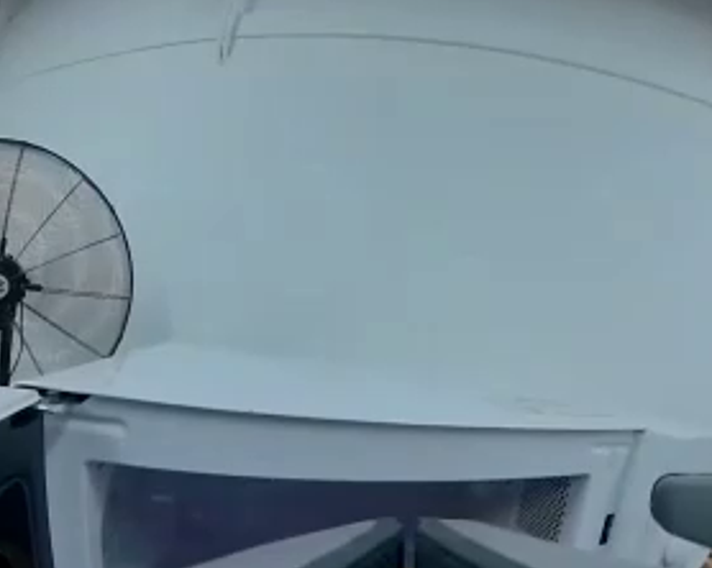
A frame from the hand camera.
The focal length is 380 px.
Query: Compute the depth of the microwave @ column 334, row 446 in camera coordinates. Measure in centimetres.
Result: About 16.5 cm.
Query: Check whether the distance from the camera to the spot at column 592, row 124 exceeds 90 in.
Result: no
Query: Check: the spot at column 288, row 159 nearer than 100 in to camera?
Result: yes
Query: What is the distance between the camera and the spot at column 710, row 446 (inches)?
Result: Estimated at 7.5 in.
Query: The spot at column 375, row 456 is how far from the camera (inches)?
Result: 6.6 in from the camera.
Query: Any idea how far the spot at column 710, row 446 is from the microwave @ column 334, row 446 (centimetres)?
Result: approx 26.5 cm
